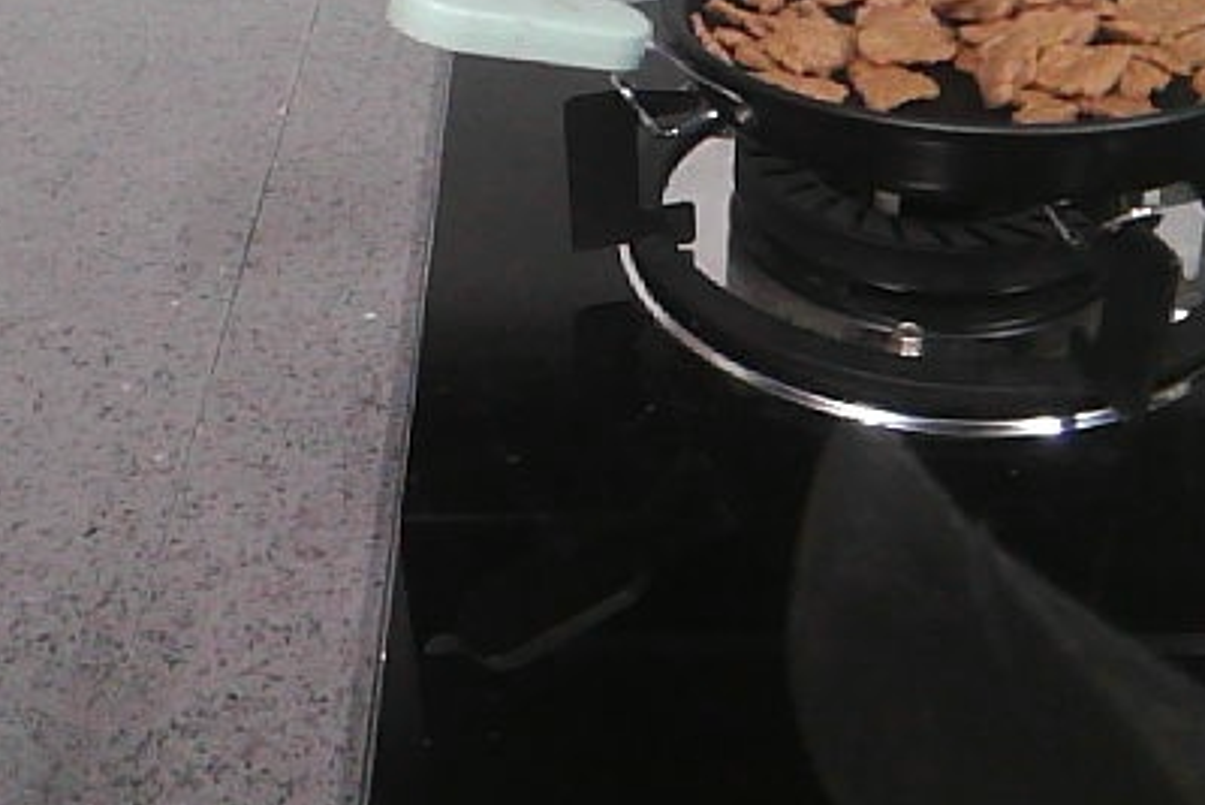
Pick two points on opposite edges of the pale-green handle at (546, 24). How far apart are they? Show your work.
Real size ≈ 6.3 cm
Edge pixels: (389, 2), (649, 39)
Apparent size = √((649 - 389)² + (39 - 2)²) = 263 px
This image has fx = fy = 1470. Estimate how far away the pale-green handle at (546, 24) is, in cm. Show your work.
Distance = focal length × real size / apparent size = 1470 × 6.3 / 263 = 35.2 cm
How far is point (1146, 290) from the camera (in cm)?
33.2
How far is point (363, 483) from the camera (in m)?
0.382
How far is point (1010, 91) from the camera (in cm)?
37.0
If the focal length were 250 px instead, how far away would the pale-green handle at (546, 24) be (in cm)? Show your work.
Distance = focal length × real size / apparent size = 250 × 6.3 / 263 = 6.0 cm
